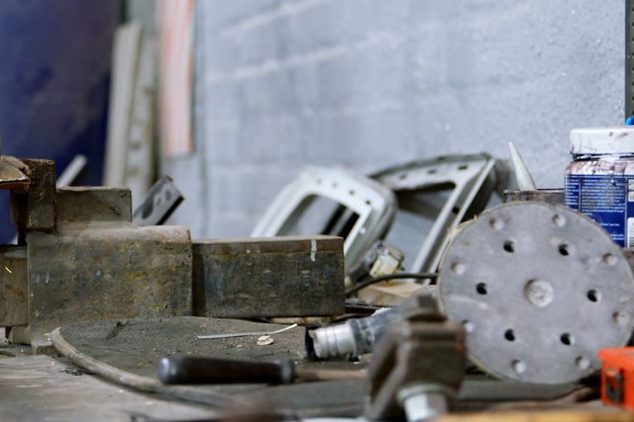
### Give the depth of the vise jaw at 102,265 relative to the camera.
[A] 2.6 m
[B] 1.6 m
[B]

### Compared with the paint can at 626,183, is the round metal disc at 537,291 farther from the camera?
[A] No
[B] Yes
[A]

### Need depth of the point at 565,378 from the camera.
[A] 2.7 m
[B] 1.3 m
[B]

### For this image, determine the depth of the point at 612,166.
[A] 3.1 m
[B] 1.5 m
[B]

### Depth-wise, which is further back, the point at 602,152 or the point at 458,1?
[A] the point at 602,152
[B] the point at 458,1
[B]

